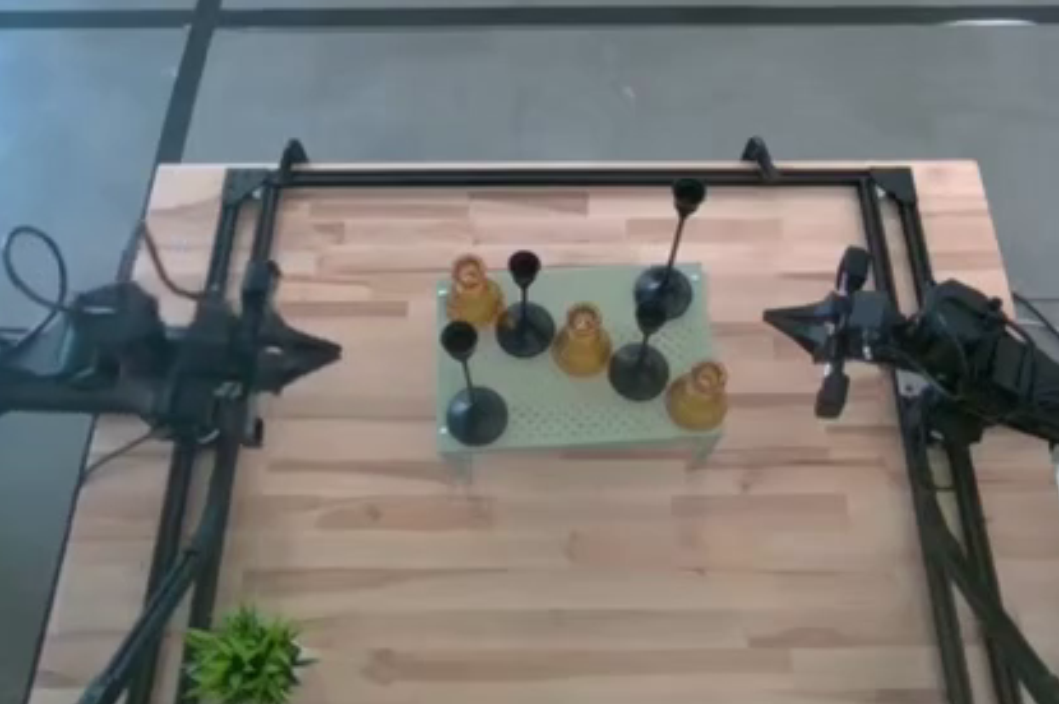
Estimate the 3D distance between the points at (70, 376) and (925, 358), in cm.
85.4
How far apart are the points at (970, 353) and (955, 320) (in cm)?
6.4
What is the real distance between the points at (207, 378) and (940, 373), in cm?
75.6
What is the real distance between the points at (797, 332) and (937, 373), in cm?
15.1
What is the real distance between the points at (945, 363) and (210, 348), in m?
0.735
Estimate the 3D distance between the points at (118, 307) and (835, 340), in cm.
71.8
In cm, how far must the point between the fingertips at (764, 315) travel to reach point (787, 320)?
2.7
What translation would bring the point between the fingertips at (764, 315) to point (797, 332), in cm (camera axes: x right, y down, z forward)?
3.1, 1.9, -2.1
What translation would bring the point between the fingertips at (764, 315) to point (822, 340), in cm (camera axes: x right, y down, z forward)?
5.1, 2.6, -4.7
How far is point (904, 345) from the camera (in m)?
0.866
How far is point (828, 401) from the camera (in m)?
0.854
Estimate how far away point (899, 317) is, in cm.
87.4
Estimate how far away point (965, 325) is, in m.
0.788
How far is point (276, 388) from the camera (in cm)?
80.4
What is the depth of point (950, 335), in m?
0.797
